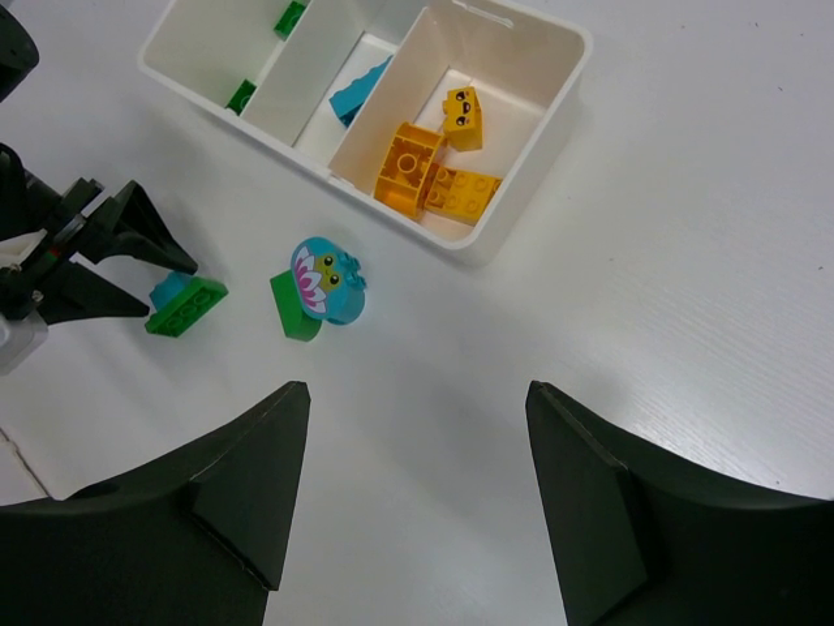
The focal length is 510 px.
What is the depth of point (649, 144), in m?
0.35
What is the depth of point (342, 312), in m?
0.37
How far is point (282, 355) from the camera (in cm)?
40.5
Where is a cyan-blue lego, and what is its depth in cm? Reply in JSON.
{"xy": [345, 103], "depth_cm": 38.1}
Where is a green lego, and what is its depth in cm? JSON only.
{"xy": [300, 326], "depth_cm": 37.5}
